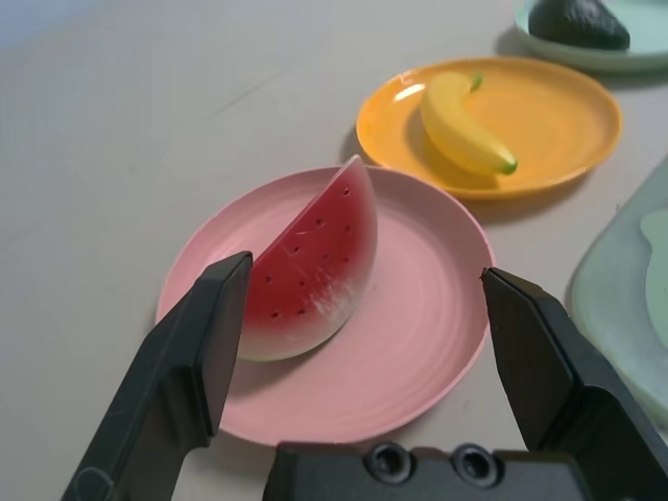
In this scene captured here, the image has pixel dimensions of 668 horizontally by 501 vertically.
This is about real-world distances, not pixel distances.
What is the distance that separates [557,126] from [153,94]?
422 mm

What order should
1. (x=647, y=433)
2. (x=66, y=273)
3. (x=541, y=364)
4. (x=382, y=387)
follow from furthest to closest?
1. (x=66, y=273)
2. (x=382, y=387)
3. (x=541, y=364)
4. (x=647, y=433)

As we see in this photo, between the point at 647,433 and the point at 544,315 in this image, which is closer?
the point at 647,433

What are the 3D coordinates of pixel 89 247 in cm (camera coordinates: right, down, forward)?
(-19.1, -0.4, 32.0)

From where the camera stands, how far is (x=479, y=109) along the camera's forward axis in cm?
33.1

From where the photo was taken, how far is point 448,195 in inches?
10.29

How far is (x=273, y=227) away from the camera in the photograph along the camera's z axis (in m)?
0.281

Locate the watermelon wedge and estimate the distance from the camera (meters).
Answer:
[309, 261], 0.195 meters

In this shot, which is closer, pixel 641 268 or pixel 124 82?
pixel 641 268

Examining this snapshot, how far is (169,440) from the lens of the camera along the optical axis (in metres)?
0.079

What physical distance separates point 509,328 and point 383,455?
6.1 centimetres

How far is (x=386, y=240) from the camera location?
0.262 meters

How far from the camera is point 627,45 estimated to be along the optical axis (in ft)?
1.143

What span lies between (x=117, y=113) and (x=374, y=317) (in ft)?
1.320

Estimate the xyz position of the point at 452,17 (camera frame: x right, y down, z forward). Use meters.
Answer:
(0.130, -0.259, 0.449)

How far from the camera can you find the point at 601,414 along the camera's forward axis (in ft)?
0.252

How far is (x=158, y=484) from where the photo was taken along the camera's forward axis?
74mm
